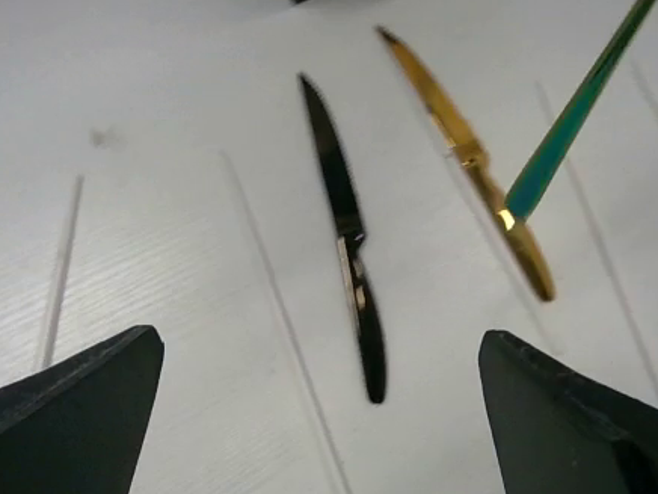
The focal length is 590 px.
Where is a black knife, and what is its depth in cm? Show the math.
Location: (349, 222)
Opposite edges: (318, 91), (384, 396)
Apparent size = √((384 − 318)² + (396 − 91)²) = 312 px
True size ≈ 20.0 cm
Distance from the camera = focal length × true size / apparent size = 590 × 20.0 / 312 = 37.8 cm
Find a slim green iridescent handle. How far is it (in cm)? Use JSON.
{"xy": [583, 101], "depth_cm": 40.9}
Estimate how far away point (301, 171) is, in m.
0.377
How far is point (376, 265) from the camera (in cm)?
37.3
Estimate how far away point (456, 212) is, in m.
0.386
